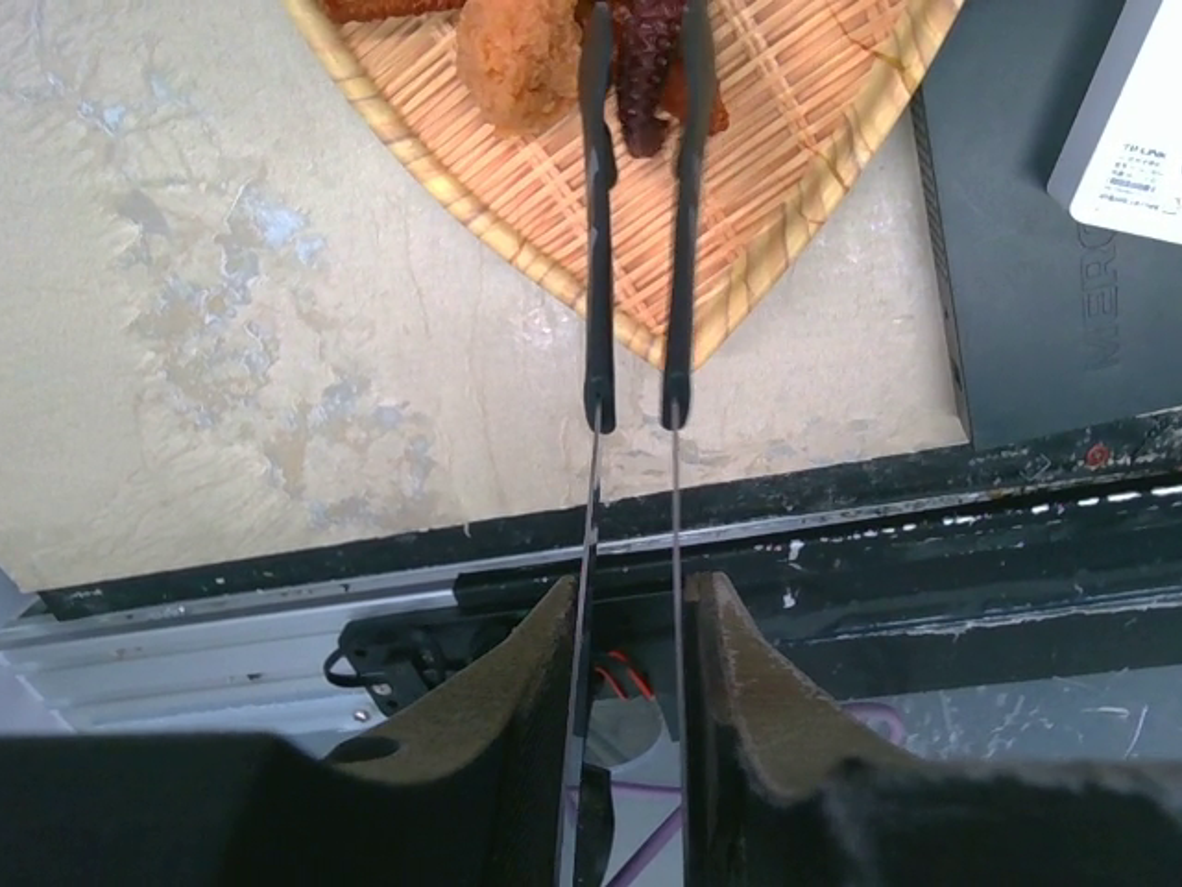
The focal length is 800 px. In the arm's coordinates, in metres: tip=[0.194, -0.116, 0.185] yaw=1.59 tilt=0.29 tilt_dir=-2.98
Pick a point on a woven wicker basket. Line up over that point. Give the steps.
Woven wicker basket: at (824, 60)
Going straight down, the gripper lands at: (686, 269)
Error right in the picture: about 0.041 m
Error up in the picture: about 0.074 m
Picture right, in the arm's axes = (cos(yaw), sin(yaw)) = (cos(1.59), sin(1.59)) = (-0.019, 1.000)
Picture up, in the arm's axes = (-sin(yaw), cos(yaw)) = (-1.000, -0.019)
Move = error right * picture right + error up * picture up = 0.041 * (-0.019, 1.000) + 0.074 * (-1.000, -0.019) = (-0.075, 0.040) m
New position = tip + move = (0.194, -0.116) + (-0.075, 0.040) = (0.119, -0.076) m
Distance to move = sqrt((-0.075)^2 + 0.040^2) = 0.085 m
Lined up to begin with (within 0.02 m)? 0.085 >= 0.02, so no
